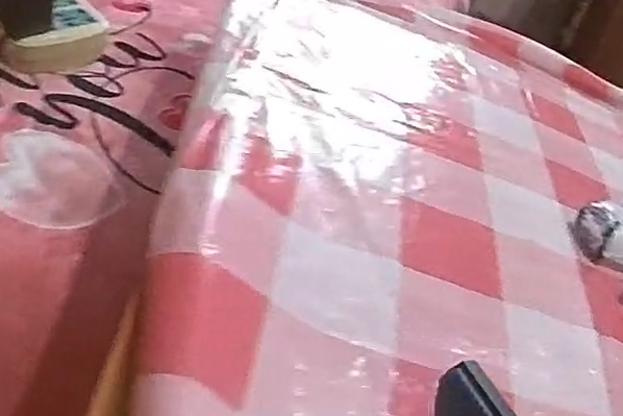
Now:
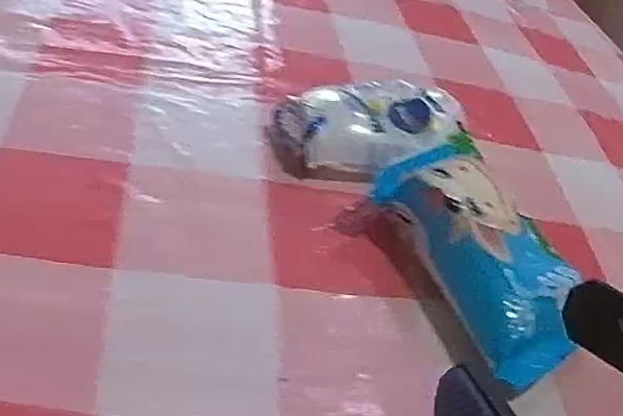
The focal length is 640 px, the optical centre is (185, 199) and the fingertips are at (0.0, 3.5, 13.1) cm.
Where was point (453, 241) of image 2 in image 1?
out of view
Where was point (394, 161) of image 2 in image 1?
out of view
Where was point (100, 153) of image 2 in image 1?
[472, 217]
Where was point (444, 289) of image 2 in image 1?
out of view
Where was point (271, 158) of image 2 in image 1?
[576, 245]
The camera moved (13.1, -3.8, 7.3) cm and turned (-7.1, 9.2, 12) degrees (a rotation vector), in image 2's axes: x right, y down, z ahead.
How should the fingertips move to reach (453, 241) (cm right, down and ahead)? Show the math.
Same point in image 1: out of view, so can't triangulate
Estimated depth ≈ 21.5 cm
Right of the camera ≈ 9.6 cm
Down from the camera ≈ 1.5 cm
Offset = (right, down, depth) - fingertips = (9.6, 1.5, 21.5) - (0.0, 3.5, 13.1) = (9.6, -2.0, 8.4) cm
Between the fingers? no
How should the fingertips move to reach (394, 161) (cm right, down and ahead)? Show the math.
Same point in image 1: out of view, so can't triangulate
Estimated depth ≈ 26.6 cm
Right of the camera ≈ 9.0 cm
Down from the camera ≈ -1.6 cm
Offset = (right, down, depth) - fingertips = (9.0, -1.6, 26.6) - (0.0, 3.5, 13.1) = (9.0, -5.1, 13.5) cm
Between the fingers? no
